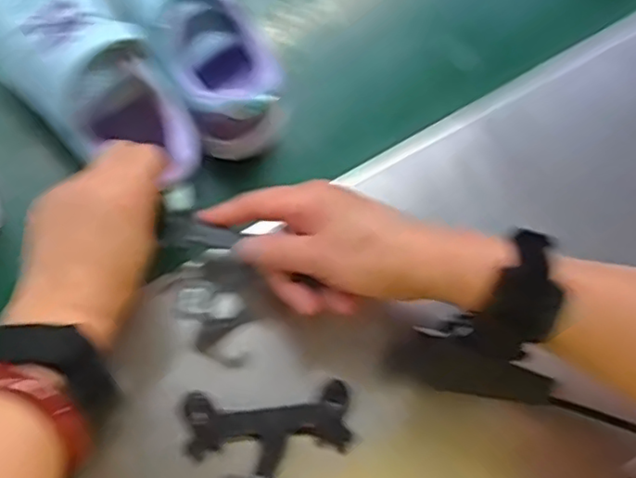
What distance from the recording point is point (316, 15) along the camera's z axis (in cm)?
50.7

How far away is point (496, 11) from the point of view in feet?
2.131

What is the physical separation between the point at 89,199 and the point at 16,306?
0.069 meters

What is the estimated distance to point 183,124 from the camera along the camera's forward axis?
401 mm

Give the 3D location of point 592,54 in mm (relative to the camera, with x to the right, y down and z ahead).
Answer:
(206, -146, 531)

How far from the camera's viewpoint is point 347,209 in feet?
1.196

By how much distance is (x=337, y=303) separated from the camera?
1.246 ft

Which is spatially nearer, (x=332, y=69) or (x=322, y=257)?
(x=322, y=257)

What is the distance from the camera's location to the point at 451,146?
465mm

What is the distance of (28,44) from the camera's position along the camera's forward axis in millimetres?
343

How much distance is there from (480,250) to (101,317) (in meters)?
0.205

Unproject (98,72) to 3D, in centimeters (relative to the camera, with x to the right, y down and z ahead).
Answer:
(-13.4, -10.2, 35.4)

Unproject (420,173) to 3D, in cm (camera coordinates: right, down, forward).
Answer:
(6.8, -4.9, 46.7)

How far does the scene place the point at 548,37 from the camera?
64.1cm

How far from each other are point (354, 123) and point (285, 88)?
64 mm

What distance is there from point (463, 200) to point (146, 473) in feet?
0.996

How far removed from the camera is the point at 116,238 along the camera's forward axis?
0.325 meters

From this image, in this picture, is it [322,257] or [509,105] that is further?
[509,105]

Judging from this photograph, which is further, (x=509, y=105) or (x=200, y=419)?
(x=509, y=105)

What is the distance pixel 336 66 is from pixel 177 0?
0.510ft

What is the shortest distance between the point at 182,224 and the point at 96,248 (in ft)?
0.257
